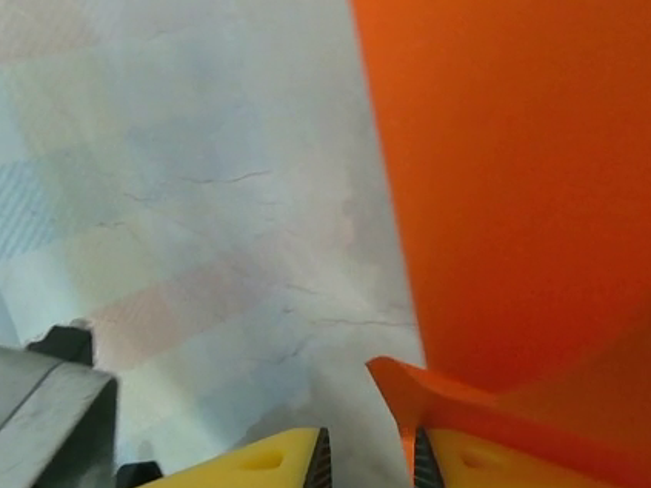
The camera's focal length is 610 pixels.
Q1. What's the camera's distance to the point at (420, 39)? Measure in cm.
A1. Approx. 8.0 cm.

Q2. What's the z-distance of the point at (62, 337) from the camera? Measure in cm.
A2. Approx. 11.7 cm.

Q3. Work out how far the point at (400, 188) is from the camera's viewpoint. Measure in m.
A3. Approx. 0.095 m.

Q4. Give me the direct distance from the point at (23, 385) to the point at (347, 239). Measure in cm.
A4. Approx. 5.9 cm.

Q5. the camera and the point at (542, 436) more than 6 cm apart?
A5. Yes.

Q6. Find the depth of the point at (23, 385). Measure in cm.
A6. Approx. 10.2 cm.

